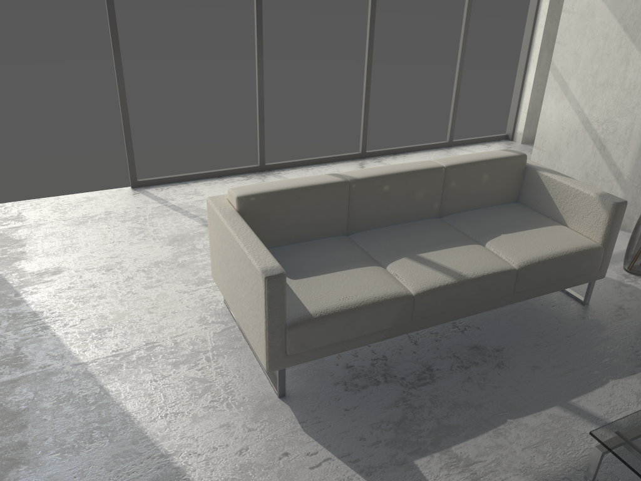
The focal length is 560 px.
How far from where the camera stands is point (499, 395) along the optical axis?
2318 millimetres

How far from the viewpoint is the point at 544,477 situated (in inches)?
77.0

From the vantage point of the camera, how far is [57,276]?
120 inches

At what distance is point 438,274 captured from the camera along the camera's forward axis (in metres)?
2.44

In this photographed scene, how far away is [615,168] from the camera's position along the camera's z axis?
3792 millimetres

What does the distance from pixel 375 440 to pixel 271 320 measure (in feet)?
1.96

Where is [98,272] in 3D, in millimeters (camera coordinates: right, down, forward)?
(-1239, 180, 3101)

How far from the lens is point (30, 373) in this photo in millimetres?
2354

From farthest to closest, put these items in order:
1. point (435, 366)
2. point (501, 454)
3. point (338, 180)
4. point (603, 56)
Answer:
1. point (603, 56)
2. point (338, 180)
3. point (435, 366)
4. point (501, 454)

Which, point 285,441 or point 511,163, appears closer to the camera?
point 285,441

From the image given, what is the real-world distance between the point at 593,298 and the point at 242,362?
1.92m

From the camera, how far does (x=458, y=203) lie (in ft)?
9.95

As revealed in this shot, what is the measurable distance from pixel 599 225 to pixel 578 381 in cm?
82

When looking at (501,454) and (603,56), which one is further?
(603,56)

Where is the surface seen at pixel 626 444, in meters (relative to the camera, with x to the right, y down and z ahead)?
(1.02, 0.68, 1.85)

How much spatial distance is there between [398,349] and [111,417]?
4.13 ft

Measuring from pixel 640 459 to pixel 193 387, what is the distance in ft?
5.41

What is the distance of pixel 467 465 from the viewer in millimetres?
1990

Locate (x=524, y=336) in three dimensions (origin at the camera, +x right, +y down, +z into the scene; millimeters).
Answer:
(989, 465, 2686)

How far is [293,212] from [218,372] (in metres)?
0.79

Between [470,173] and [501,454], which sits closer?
[501,454]

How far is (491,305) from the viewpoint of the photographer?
8.47 feet

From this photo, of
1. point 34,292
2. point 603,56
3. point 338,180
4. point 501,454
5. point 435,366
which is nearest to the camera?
point 501,454
